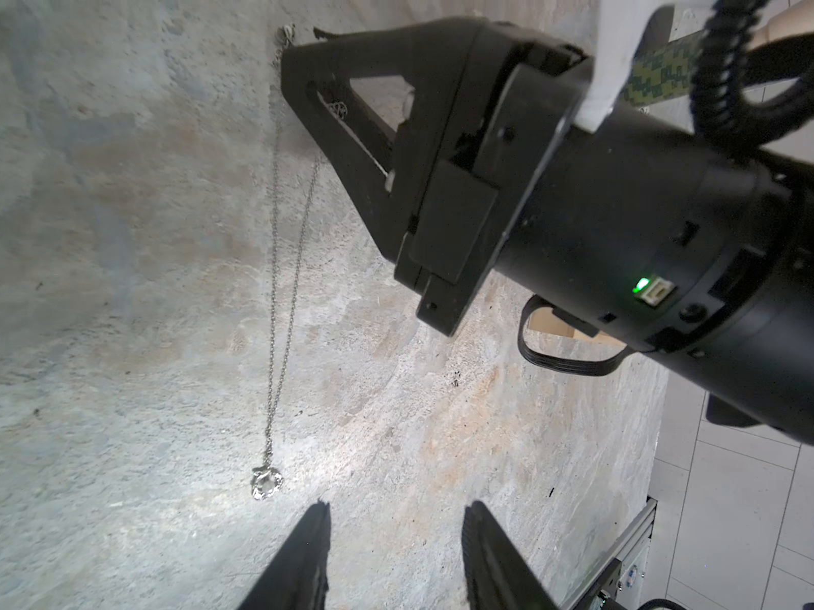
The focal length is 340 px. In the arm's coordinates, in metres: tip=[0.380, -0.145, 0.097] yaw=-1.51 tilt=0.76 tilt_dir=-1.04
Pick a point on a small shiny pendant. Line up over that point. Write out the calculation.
Small shiny pendant: pixel (267, 482)
Going straight down, the gripper lands at: (280, 414)
Error right in the image ≈ -0.008 m
Error up in the image ≈ -0.030 m
Image right, in the arm's axes = (cos(yaw), sin(yaw)) = (cos(-1.51), sin(-1.51)) = (0.061, -0.998)
Image up, in the arm's axes = (-sin(yaw), cos(yaw)) = (0.998, 0.061)
Move = error right × image right + error up × image up = -0.008 × (0.061, -0.998) + (-0.030) × (0.998, 0.061) = (-0.030, 0.006) m
Target = tip + move = (0.380, -0.145) + (-0.030, 0.006) = (0.350, -0.139) m
Length of the move = √((-0.030)² + 0.006²) = 0.031 m
Lined up already (within 0.02 m)? 0.031 ≥ 0.02, so no
